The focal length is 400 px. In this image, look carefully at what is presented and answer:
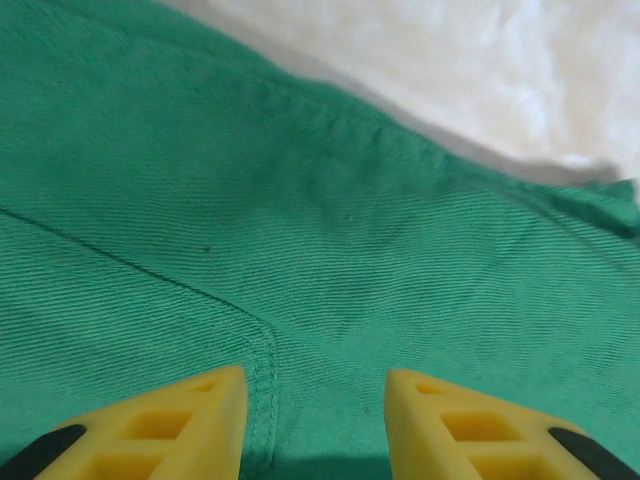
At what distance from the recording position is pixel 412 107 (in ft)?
0.513

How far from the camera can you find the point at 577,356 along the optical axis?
0.166 meters

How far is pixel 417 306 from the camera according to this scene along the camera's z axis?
0.498ft

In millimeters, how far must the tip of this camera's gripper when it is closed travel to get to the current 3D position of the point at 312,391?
66

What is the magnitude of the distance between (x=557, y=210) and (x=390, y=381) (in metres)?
0.113

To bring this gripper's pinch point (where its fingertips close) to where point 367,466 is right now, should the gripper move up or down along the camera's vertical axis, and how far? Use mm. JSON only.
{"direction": "down", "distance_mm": 60}

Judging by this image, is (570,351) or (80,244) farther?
(570,351)

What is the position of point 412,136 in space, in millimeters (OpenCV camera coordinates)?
(37, -40, 147)

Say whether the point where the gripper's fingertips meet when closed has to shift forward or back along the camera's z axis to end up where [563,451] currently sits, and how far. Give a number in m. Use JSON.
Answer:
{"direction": "back", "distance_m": 0.037}

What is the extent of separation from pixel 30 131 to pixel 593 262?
0.208 metres

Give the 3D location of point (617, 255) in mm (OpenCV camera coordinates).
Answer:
(120, 5, 154)

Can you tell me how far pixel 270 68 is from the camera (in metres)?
0.143

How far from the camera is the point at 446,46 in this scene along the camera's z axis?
0.509ft

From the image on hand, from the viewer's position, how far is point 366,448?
16.2cm

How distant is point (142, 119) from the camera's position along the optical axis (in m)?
0.135

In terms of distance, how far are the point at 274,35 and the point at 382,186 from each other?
6.8 cm

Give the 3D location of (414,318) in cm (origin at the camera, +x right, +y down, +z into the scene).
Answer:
(3.9, 2.9, 15.3)

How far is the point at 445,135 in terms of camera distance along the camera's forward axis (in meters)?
0.160

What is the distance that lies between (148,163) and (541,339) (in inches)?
6.62

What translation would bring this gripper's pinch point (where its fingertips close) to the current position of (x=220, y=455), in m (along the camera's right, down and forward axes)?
(-0.018, 0.004, -0.023)

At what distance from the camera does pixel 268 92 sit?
142 mm

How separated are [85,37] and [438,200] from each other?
0.435 ft

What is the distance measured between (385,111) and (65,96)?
11.3cm
